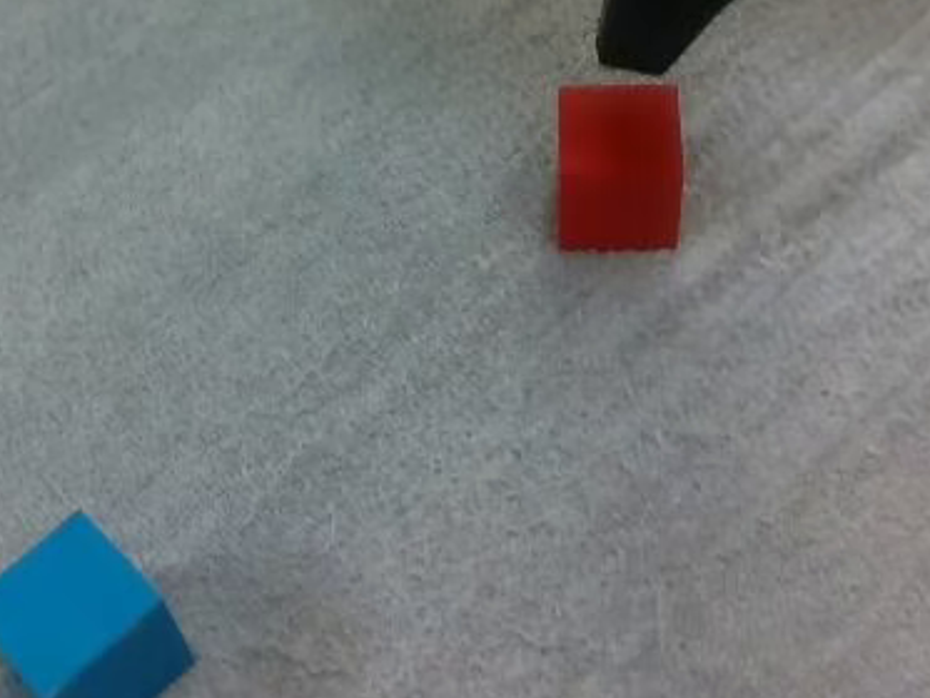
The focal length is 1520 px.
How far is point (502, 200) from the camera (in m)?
0.473
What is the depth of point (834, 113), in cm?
47.9
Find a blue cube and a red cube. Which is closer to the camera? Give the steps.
Blue cube: at (88, 634), depth ≈ 35.2 cm
Red cube: at (622, 158), depth ≈ 43.6 cm
Compare the depths: 35.2 < 43.6
Closer: blue cube
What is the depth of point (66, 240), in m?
0.465
